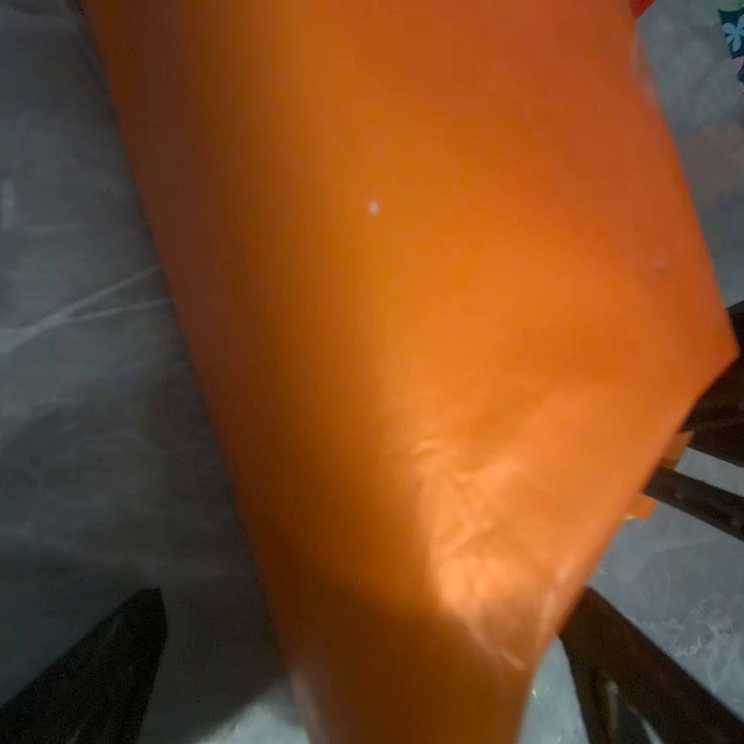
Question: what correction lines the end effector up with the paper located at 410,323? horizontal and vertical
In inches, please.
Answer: Right: 0.2 inches, then up: 2.7 inches

